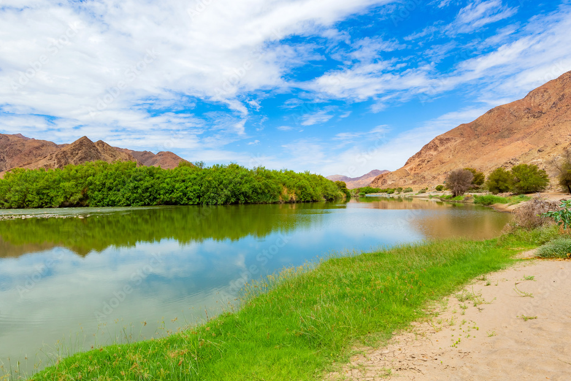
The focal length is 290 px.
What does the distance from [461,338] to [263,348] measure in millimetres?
3729

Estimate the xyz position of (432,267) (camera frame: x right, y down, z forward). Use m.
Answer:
(5.40, 2.86, 10.74)

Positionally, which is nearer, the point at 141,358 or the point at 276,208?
the point at 141,358

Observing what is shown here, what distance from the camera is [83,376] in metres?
4.99

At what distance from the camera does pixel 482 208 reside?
44702 mm

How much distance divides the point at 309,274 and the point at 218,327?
4.95 metres

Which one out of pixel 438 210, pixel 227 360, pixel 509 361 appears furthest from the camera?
pixel 438 210

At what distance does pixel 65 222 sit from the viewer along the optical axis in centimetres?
3311

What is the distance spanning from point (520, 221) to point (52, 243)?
1198 inches

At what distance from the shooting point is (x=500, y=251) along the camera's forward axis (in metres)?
12.5

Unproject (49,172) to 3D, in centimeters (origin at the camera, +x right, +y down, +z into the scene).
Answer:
(-4990, -374, 6116)

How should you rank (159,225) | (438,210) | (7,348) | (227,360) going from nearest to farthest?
(227,360) < (7,348) < (159,225) < (438,210)

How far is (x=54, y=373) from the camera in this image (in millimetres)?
5061

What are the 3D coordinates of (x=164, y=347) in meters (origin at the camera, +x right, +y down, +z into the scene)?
(-2.42, 3.14, 5.82)

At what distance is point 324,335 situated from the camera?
5913 millimetres

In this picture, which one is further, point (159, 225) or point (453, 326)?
point (159, 225)

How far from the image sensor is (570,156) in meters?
46.4

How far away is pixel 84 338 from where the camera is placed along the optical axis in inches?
307

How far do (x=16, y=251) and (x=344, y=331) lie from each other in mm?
23227

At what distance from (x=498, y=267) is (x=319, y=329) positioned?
7495 millimetres

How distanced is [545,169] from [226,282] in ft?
264

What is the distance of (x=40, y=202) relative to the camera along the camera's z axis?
5733 centimetres
